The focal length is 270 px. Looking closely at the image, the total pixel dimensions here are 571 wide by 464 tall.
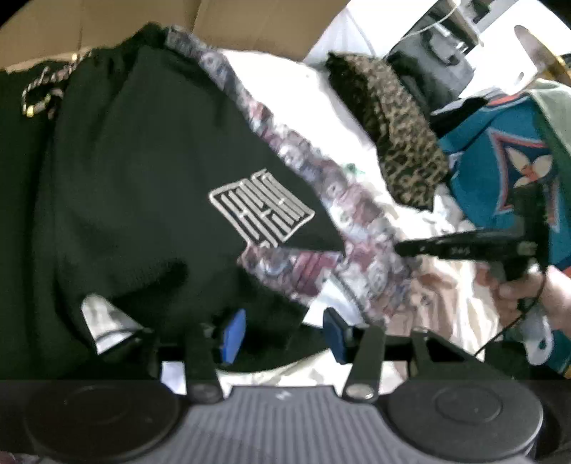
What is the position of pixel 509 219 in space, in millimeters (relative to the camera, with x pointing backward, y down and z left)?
(-414, -63, -474)

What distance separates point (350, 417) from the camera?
0.05 m

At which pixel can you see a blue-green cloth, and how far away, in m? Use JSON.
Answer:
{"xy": [500, 161], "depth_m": 0.395}

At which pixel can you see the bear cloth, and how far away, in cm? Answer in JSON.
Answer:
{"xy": [370, 221], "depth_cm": 29.9}

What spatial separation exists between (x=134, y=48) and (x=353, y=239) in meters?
0.40

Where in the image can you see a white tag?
[334,302]

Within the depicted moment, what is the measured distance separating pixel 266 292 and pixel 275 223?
0.221 ft

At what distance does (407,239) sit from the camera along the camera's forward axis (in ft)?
1.05

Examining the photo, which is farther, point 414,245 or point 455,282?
point 455,282

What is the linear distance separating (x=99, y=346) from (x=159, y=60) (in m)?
0.34

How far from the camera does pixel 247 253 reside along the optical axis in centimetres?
21.8

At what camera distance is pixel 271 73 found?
1.255ft

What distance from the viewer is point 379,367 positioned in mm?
69

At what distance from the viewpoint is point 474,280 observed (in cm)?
42.9

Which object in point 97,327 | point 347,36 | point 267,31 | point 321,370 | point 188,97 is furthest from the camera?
point 347,36

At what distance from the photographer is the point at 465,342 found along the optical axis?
0.33 m

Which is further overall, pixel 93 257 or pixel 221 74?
pixel 221 74

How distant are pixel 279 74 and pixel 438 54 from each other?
0.66 metres

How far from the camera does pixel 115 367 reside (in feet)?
0.21

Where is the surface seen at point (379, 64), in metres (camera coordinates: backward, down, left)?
(-0.455, -0.406, -0.208)
